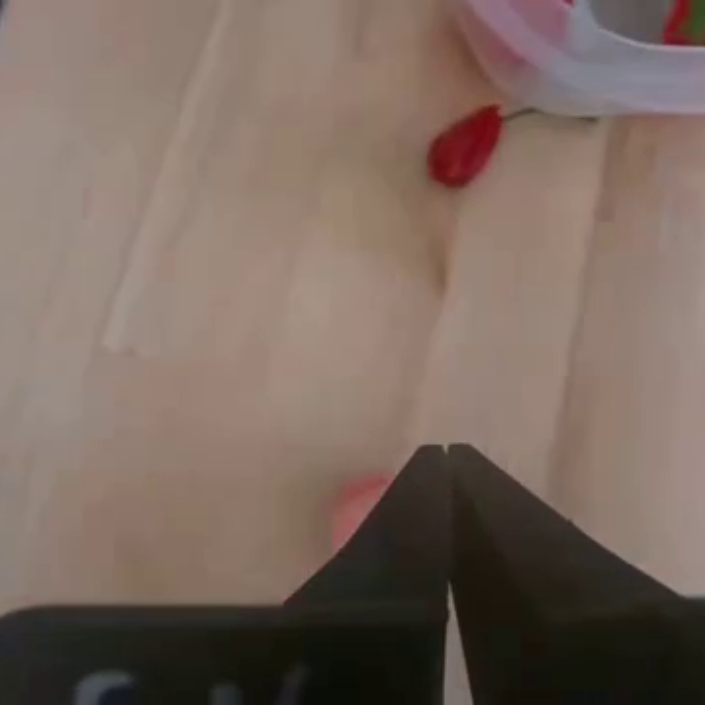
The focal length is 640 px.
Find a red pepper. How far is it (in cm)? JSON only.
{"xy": [467, 145], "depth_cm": 19.9}
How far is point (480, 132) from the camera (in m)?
0.20
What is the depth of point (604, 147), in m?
0.22
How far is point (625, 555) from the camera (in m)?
0.20
